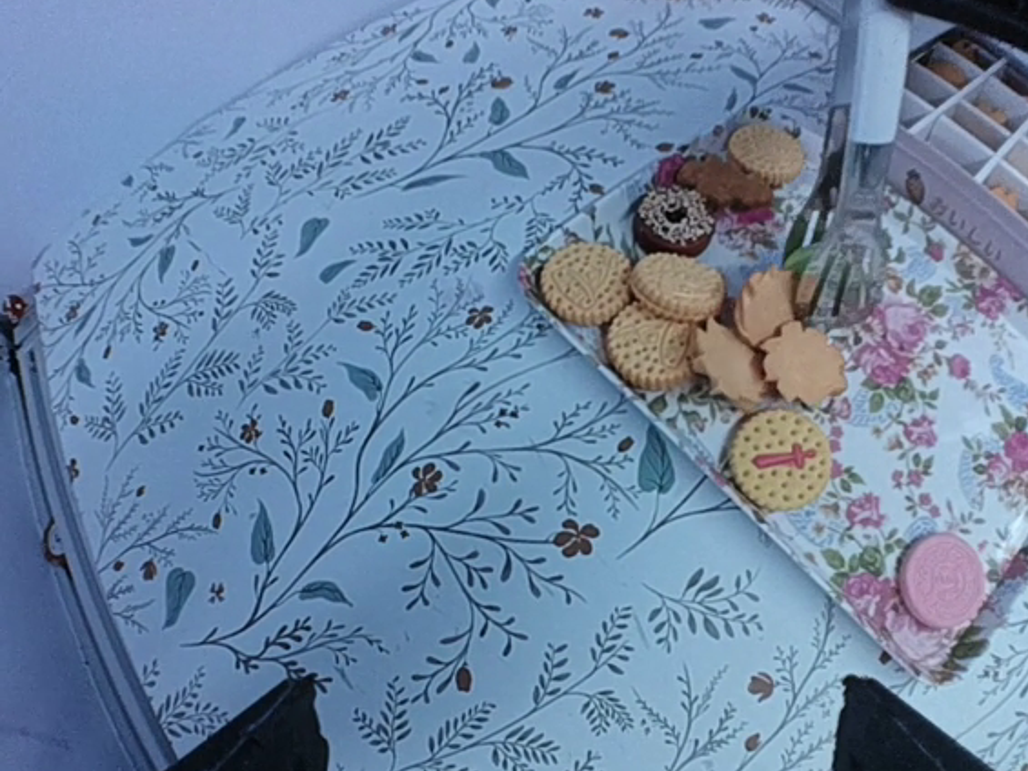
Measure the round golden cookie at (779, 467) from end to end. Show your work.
True size ≈ 4.6 cm
Endpoints: (779, 411), (779, 510)
Apparent size = 510 − 411 = 99 px
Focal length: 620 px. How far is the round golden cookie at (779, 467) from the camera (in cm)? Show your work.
Depth = focal length × true size ÷ apparent size = 620 × 4.6 ÷ 99 = 28.8 cm
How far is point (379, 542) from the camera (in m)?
0.27
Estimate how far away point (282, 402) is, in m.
0.31
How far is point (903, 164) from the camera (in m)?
0.31
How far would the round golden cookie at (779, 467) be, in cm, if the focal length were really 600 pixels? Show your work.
Depth = focal length × true size ÷ apparent size = 600 × 4.6 ÷ 99 = 27.9 cm
